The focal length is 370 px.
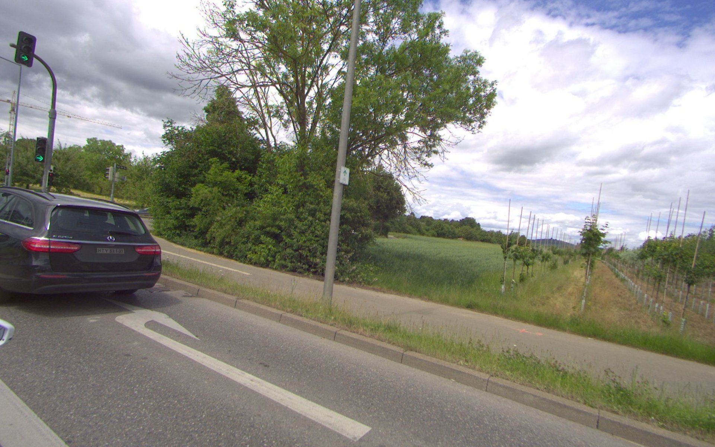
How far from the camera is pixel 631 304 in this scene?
1940cm

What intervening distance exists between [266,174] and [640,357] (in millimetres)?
14490

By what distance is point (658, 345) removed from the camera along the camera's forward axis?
357 inches

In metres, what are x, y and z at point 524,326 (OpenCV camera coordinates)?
(4.46, 2.40, 9.91)

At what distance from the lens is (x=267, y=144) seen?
17327 millimetres

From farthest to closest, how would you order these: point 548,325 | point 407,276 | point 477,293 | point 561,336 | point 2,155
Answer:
1. point 2,155
2. point 407,276
3. point 477,293
4. point 548,325
5. point 561,336

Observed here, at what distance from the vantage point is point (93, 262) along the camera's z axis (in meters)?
4.53

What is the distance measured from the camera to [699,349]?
28.7 feet

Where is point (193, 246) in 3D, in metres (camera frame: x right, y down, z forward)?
(-7.03, 0.55, 15.59)

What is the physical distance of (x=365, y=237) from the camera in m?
13.9

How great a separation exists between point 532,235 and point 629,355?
10442 mm

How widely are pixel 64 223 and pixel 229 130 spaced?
44.9 feet

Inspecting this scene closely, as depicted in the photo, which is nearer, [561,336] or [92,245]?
[92,245]

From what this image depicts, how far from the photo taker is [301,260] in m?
13.4

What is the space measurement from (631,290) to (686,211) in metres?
16.7

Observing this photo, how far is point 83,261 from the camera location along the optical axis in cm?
444

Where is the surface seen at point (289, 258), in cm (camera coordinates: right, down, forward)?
(-252, 87, 1338)

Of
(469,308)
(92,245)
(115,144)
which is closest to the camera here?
(92,245)

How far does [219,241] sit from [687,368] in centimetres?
1369

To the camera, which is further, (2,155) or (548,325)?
(2,155)

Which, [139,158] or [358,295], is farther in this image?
[139,158]

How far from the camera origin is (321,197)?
47.5 ft

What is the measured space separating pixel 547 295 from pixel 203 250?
49.4ft
